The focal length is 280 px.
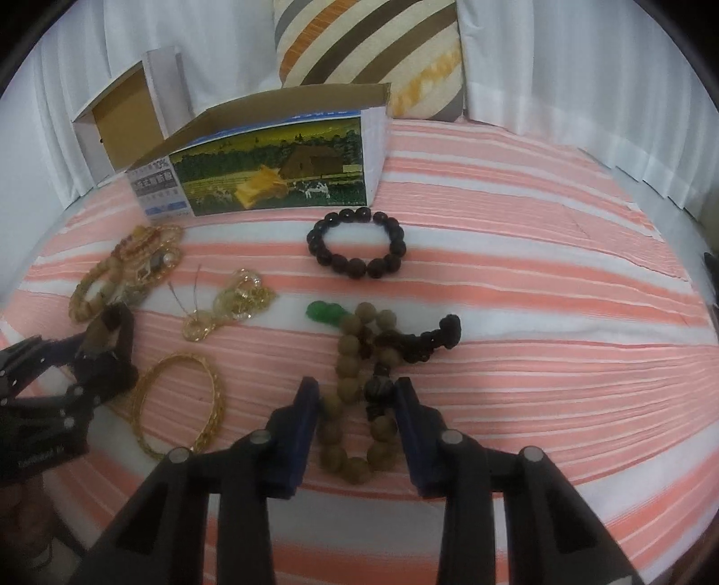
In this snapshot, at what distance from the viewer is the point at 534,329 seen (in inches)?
5.42

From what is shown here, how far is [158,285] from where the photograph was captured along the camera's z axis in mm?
188

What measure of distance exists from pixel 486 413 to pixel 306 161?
0.681 ft

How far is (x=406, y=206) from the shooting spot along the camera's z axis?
22.3 cm

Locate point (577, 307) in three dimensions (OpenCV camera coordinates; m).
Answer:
(0.153, -0.001, 0.144)

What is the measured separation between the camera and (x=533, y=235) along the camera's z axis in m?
0.194

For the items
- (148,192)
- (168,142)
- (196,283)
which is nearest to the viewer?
(196,283)

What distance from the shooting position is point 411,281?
16.7cm

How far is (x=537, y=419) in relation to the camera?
0.346 feet

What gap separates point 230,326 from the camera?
0.159 meters

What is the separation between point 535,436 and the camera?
0.100 metres

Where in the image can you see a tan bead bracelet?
(351, 405)

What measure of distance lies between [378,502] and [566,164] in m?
0.546

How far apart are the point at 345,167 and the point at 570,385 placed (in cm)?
21.2

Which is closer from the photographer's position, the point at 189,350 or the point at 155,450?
the point at 155,450

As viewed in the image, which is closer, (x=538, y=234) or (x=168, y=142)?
(x=538, y=234)

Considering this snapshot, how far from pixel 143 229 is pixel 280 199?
18.3cm

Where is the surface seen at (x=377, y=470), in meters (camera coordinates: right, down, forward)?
(0.009, 0.066, 0.100)
